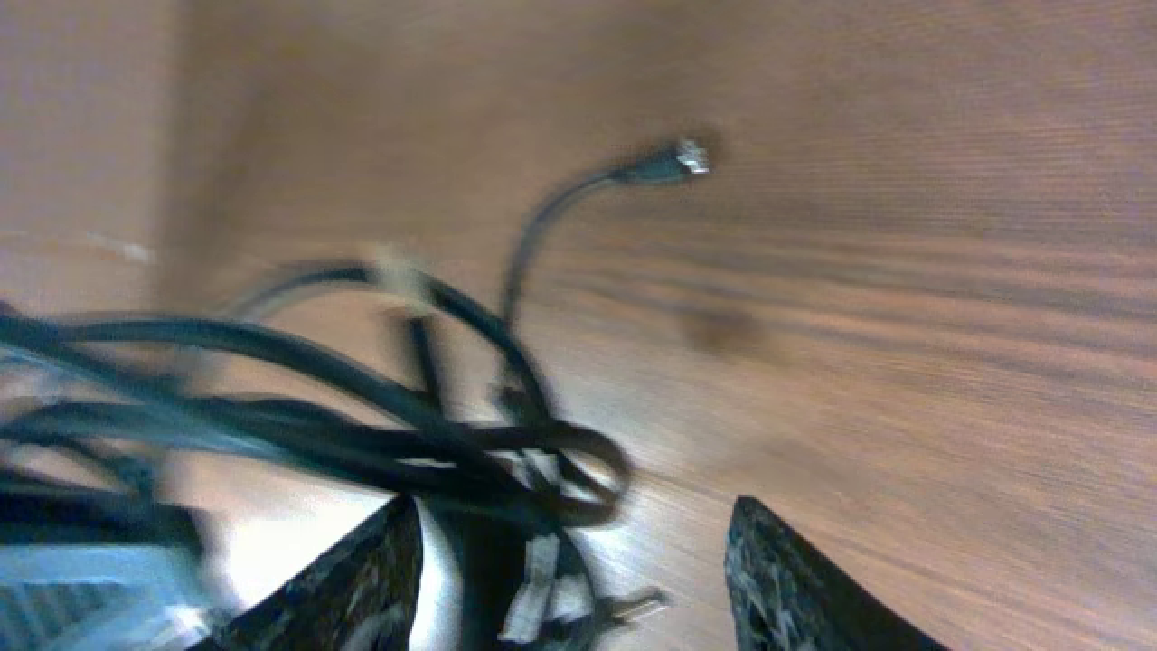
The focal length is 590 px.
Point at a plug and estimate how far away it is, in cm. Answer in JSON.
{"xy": [677, 163], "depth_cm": 25.2}
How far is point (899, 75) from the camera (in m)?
0.197
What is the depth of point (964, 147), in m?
0.184
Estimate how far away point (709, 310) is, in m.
0.239
